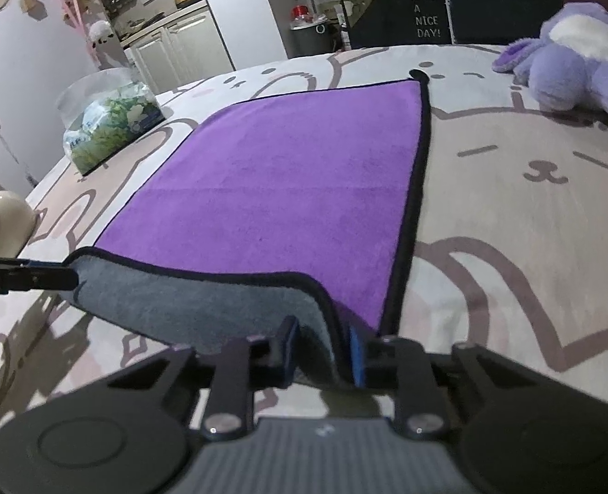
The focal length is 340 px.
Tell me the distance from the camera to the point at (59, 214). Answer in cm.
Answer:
About 42.3 cm.
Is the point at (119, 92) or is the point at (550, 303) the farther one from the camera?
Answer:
The point at (119, 92).
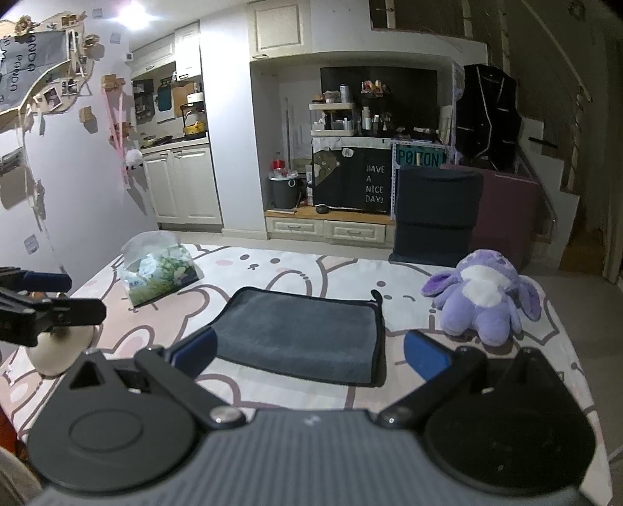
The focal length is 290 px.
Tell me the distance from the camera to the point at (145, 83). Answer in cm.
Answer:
About 234.2 cm.
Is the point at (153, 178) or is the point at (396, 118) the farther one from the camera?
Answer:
The point at (153, 178).
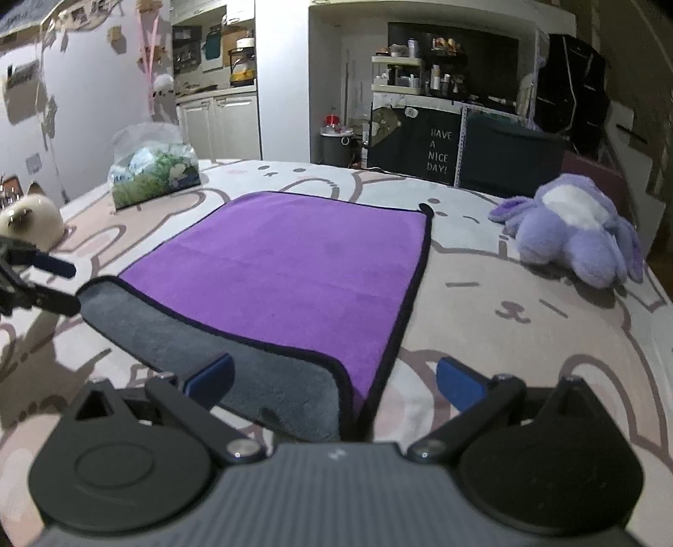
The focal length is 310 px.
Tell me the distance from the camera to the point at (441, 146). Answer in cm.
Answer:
About 180.6 cm.
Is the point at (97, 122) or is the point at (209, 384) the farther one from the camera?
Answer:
The point at (97, 122).
